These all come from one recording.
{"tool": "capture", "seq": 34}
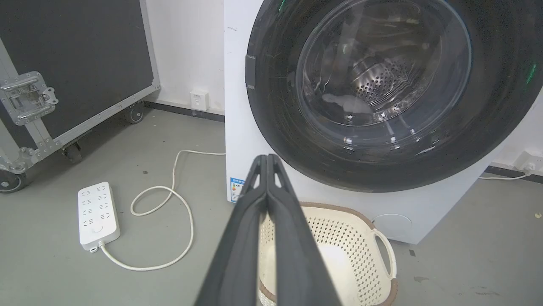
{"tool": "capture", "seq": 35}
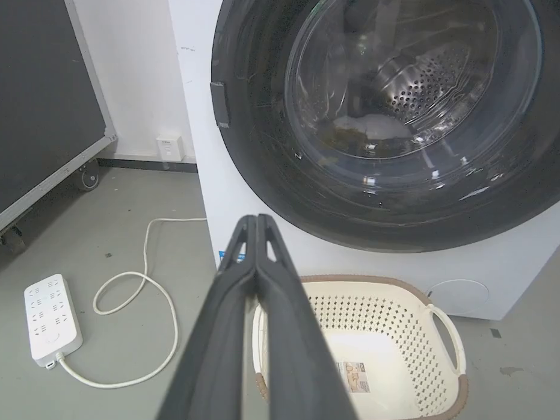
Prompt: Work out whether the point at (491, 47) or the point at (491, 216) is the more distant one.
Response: The point at (491, 216).

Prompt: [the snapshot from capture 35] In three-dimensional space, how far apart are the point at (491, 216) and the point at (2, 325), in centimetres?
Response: Approximately 102.4 centimeters.

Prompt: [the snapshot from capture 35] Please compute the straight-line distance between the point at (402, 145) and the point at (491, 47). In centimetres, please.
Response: Approximately 15.7 centimeters.

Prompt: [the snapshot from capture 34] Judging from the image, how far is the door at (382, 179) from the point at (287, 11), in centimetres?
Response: Approximately 38.3 centimeters.

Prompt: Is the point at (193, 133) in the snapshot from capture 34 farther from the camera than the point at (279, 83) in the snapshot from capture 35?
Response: Yes.

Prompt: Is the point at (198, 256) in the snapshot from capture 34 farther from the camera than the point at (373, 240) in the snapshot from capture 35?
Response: Yes.

